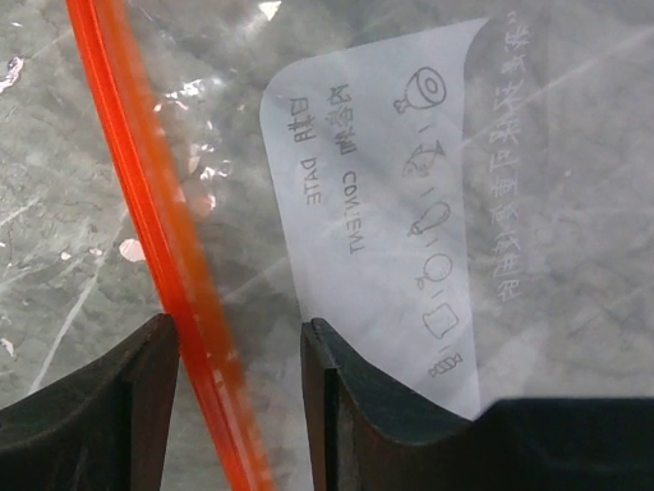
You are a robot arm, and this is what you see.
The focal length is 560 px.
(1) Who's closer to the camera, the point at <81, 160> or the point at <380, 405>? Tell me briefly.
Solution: The point at <380, 405> sits closer.
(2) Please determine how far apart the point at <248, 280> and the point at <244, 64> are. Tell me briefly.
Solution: Straight line: 58 millimetres.
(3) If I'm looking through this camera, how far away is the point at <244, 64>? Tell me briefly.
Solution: Depth: 137 millimetres.
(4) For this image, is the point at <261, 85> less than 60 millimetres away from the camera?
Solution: nope
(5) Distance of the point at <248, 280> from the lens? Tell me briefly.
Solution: The depth is 156 millimetres.
